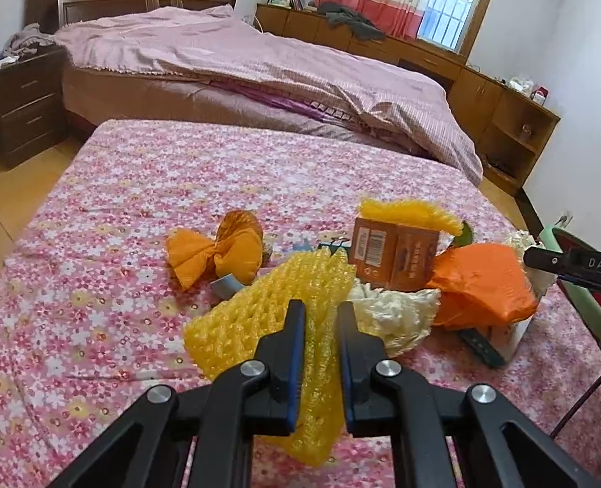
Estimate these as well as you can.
**How far back from the lens is the orange paper wad near x=216, y=253?
A. 19cm B. 29cm C. 45cm**
A.

**checking depth order, the white box near x=509, y=335 or the pink floral bedspread near x=103, y=210 nearer the camera?
A. the white box B. the pink floral bedspread**
A.

**Which has more distance from the camera: the orange carton near x=391, y=253 or the spot at pixel x=388, y=177?
A. the spot at pixel x=388, y=177 B. the orange carton near x=391, y=253**
A.

**Depth reading at the spot at pixel x=104, y=203?
A. 41cm B. 23cm**
B.

**Is the gap between the camera and the spot at pixel x=299, y=99 smaller than 200cm?
A. Yes B. No**
A.

**Given the spot at pixel x=556, y=382 and the spot at pixel x=394, y=146, return the one farther from the camera.
A. the spot at pixel x=556, y=382 B. the spot at pixel x=394, y=146**
B.

**Tell me if the spot at pixel x=486, y=192 is beyond 450cm from the camera.
A. No B. Yes**
A.

